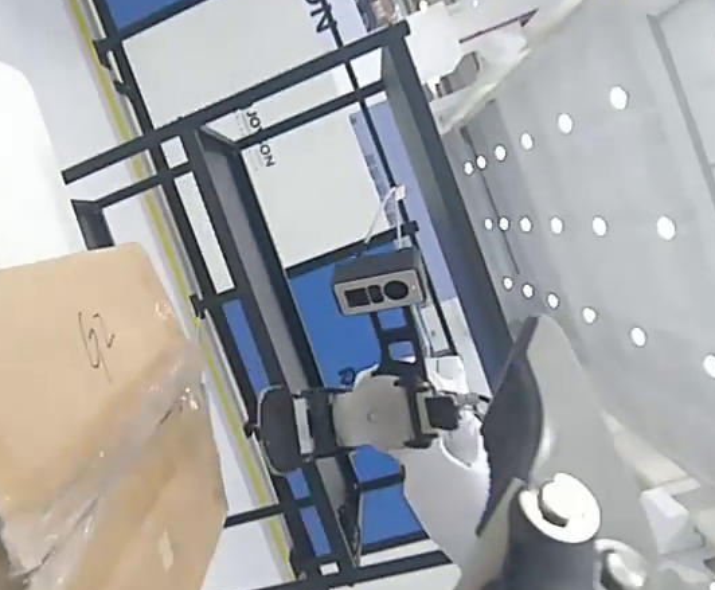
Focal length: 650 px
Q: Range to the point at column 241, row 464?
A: Maybe 3.119 m.
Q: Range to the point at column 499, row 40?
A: Maybe 5.298 m.
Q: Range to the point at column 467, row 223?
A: Maybe 0.974 m.
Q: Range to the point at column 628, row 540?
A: Maybe 0.095 m.
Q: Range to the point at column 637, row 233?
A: Maybe 5.638 m.
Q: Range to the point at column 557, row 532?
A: Maybe 0.085 m.
